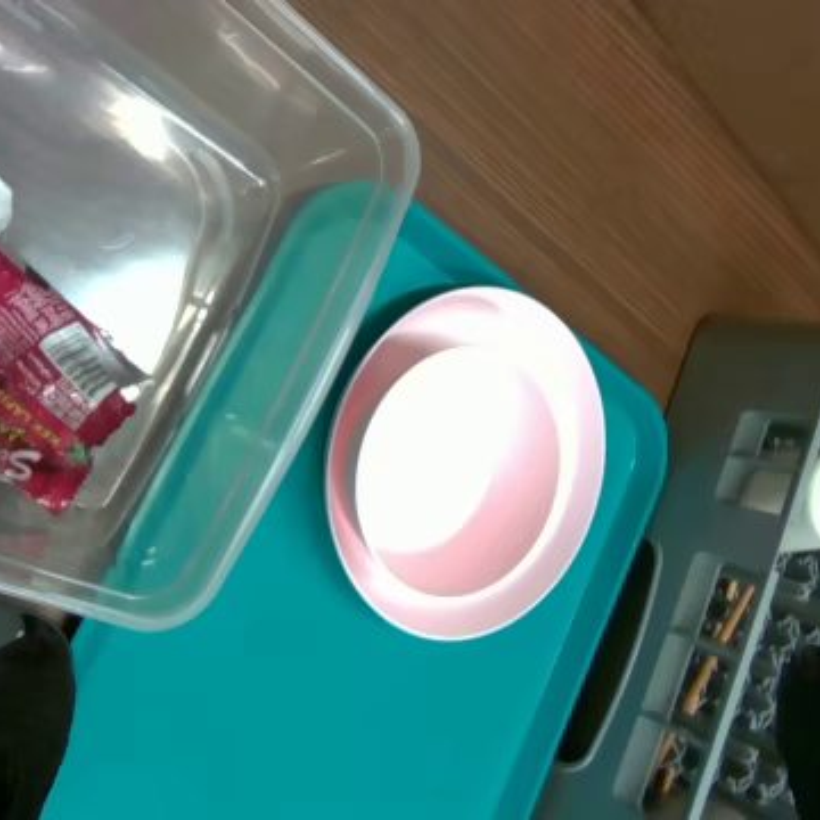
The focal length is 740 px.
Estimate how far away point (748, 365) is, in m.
0.49
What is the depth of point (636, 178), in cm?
47.4
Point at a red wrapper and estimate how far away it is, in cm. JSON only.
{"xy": [23, 361], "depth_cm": 26.1}
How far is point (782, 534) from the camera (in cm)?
43.0
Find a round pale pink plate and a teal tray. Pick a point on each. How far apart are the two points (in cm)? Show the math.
Round pale pink plate: pixel (474, 317), depth ≈ 38.7 cm
Teal tray: pixel (281, 709), depth ≈ 36.0 cm
Gap across the image ≈ 21.7 cm
Depth gap = 38.7 - 36.0 = 2.7 cm
Straight-line distance = √(gap across the image² + depth gap²) = √(21.7² + 2.7²) = 21.9 cm
